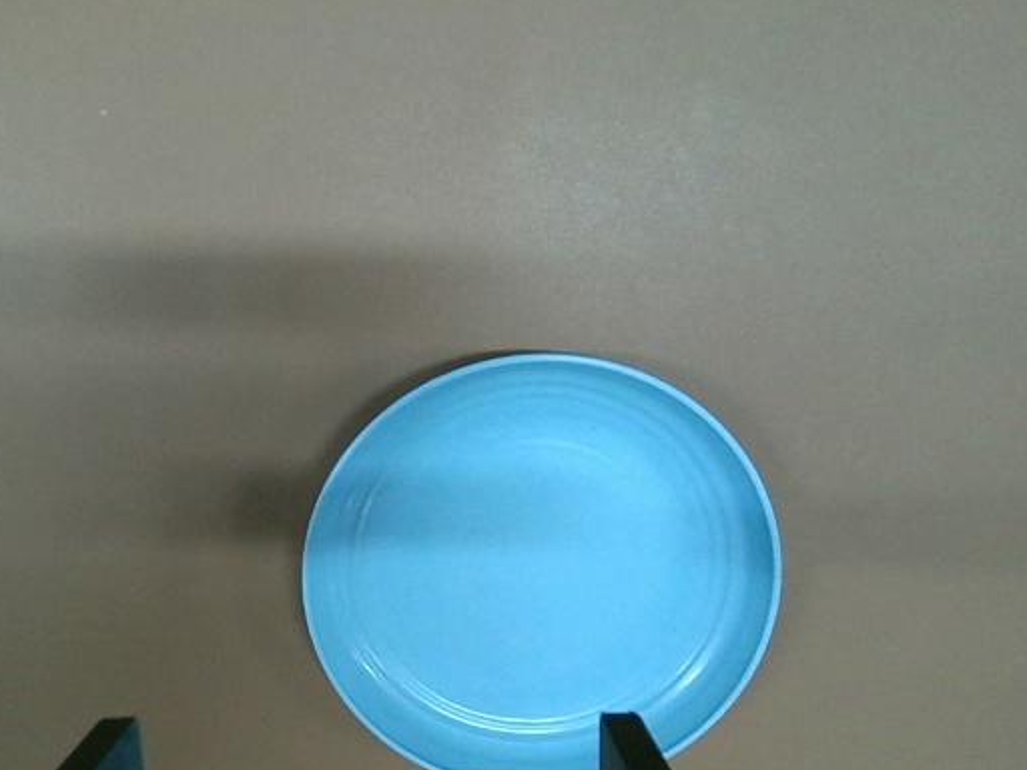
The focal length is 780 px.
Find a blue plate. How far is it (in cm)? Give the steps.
Location: (542, 554)
Endpoints: (321, 661), (759, 481)
Size in pixels = sqrt((759 - 321)**2 + (661 - 481)**2) = 474 px
True size ~ 19.4 cm
Distance = focal length * true size / size in pixels = 780 * 19.4 / 474 = 31.9 cm
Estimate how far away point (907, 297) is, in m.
0.31
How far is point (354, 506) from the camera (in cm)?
32.7
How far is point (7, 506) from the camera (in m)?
0.35
